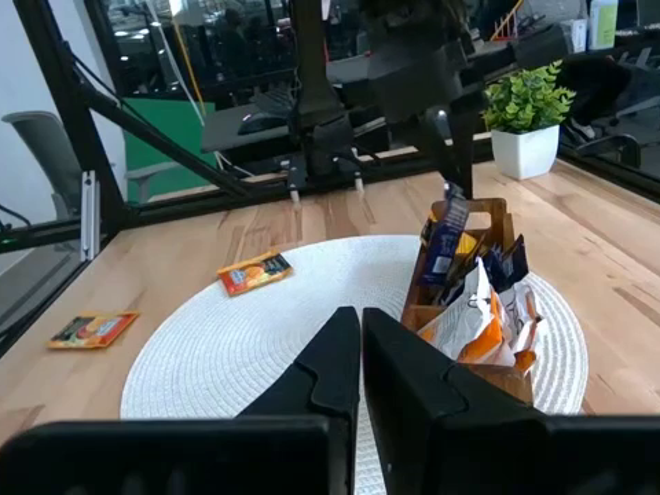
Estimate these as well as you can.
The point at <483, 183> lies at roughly 65.6 cm from the camera.
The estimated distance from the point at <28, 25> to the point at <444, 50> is 62.7 cm.
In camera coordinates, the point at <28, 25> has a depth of 60.7 cm.
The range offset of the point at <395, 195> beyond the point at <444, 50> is 42.3 cm.
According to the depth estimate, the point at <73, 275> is 60.6 cm from the camera.
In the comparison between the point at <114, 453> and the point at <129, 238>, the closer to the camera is the point at <114, 453>.
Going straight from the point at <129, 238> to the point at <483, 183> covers 55.9 cm.
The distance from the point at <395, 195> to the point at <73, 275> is 47.4 cm.
